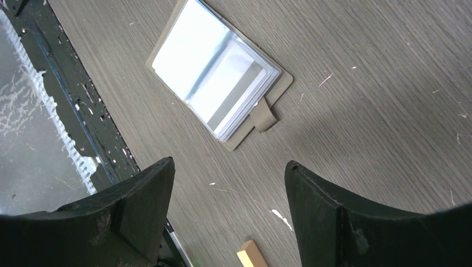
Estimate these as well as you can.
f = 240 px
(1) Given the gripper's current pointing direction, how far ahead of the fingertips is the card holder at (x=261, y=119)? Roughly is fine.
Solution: 85 millimetres.
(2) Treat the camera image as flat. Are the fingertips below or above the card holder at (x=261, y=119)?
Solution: Below.
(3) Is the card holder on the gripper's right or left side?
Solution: Right.
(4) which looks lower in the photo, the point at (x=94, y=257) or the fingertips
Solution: The point at (x=94, y=257).
